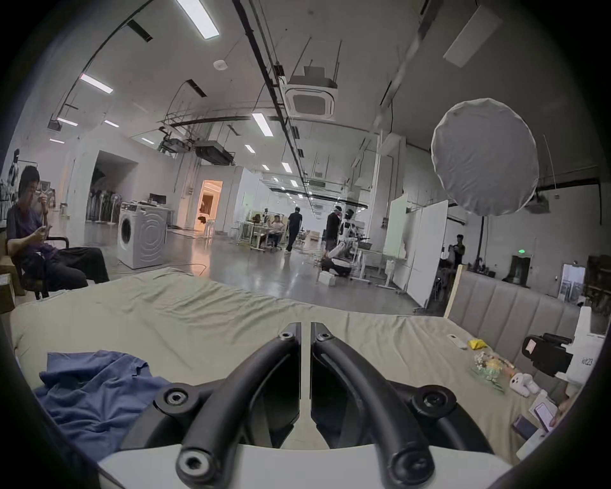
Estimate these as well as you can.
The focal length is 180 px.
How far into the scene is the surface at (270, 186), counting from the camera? Somewhere near 294.5 in.
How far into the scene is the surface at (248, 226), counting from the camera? Somewhere near 262.6 in.
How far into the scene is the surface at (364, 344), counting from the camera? Somewhere near 25.1 in.
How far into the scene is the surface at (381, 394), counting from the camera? Somewhere near 1.8 in.
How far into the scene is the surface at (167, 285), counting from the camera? Somewhere near 29.7 in.
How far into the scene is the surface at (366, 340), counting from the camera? Somewhere near 26.4 in.
